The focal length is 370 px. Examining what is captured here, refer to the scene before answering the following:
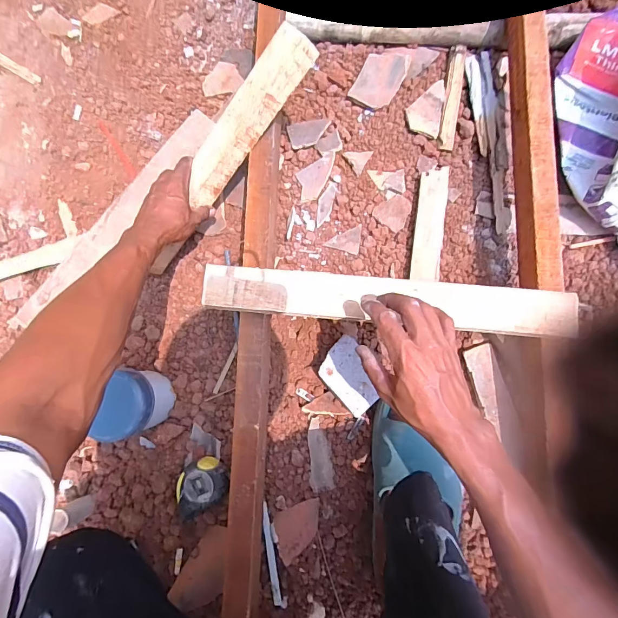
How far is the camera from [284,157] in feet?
2.134

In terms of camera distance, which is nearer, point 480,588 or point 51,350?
point 51,350

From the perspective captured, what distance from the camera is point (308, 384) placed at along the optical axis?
58.1 centimetres

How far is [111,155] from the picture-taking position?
688mm

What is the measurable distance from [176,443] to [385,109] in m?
0.668

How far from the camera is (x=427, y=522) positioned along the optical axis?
0.315 metres

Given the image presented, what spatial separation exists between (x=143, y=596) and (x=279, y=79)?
25.05 inches

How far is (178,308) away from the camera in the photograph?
0.638 meters

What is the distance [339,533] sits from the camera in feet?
1.789

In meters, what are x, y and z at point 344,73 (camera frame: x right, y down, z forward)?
(0.065, -0.424, 0.668)

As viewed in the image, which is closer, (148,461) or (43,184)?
(148,461)

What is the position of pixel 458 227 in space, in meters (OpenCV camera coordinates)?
(0.247, -0.136, 0.612)

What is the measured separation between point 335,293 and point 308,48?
31.4 centimetres

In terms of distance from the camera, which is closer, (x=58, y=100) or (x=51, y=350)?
(x=51, y=350)

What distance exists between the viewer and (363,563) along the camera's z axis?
0.537 metres

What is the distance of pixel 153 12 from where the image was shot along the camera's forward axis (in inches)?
28.06

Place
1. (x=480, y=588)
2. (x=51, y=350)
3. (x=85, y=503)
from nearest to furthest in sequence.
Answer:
(x=51, y=350)
(x=480, y=588)
(x=85, y=503)

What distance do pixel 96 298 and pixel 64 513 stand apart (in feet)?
1.248

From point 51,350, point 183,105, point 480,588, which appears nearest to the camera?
point 51,350

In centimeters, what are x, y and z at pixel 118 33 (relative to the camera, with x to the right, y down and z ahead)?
(-36.5, -52.8, 70.9)

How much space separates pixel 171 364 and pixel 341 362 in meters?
0.285

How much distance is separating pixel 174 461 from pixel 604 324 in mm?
709

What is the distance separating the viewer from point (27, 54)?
723 millimetres
